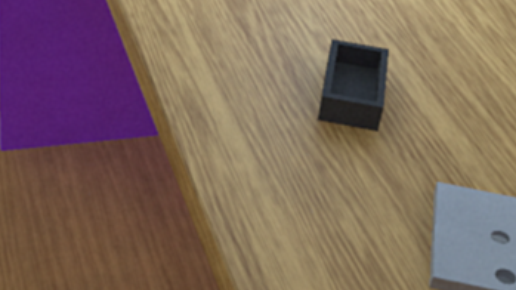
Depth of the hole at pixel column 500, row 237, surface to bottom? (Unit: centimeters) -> 0.4 cm.
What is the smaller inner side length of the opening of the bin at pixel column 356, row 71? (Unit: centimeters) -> 3.6 cm.
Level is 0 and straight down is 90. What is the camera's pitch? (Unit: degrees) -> 38 deg.
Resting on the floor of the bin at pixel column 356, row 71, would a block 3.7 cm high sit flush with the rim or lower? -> No.
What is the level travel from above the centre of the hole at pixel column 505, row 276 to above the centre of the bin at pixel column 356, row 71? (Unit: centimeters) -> 21.8 cm.
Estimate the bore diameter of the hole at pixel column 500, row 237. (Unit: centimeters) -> 1.3 cm.
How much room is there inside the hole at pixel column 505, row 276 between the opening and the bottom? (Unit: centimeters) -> 0.7 cm.
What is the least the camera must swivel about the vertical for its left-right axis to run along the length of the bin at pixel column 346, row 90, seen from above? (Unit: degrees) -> 82 deg.
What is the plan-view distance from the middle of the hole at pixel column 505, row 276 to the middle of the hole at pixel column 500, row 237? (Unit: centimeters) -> 3.8 cm.
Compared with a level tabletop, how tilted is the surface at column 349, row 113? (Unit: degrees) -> 90 deg.
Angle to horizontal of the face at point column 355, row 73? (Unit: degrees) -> 1 deg.
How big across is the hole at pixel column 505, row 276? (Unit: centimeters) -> 1.4 cm.
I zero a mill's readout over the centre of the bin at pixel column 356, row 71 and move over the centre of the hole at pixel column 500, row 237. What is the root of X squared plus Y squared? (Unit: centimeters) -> 18.5 cm.
